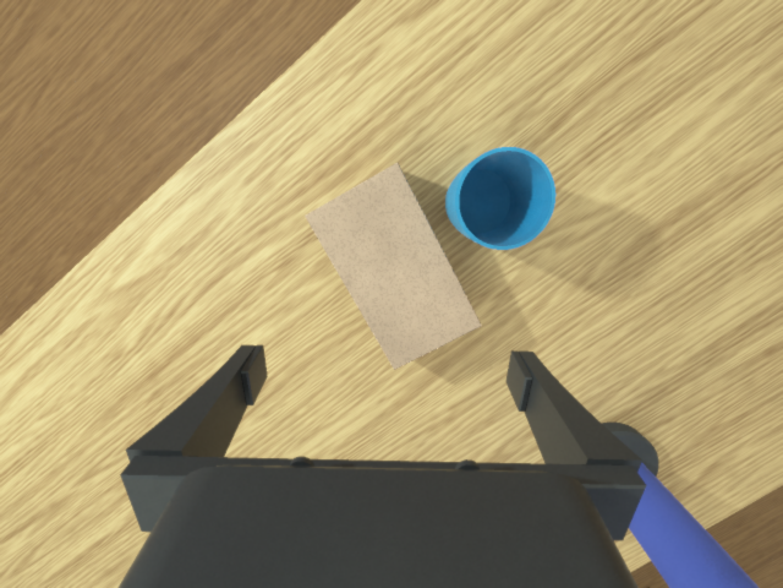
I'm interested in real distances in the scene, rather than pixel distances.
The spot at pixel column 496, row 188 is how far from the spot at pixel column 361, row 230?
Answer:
13.5 cm.
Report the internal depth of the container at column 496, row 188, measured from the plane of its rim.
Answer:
8.6 cm.
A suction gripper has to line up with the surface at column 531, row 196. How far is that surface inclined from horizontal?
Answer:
88 deg.
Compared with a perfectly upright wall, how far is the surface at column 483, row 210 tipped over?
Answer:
90 deg.
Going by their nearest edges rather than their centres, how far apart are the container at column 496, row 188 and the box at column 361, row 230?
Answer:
1.8 cm.
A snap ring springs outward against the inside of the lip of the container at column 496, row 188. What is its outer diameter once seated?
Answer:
6.6 cm.
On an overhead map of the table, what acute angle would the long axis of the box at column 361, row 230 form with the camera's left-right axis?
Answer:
61 deg.
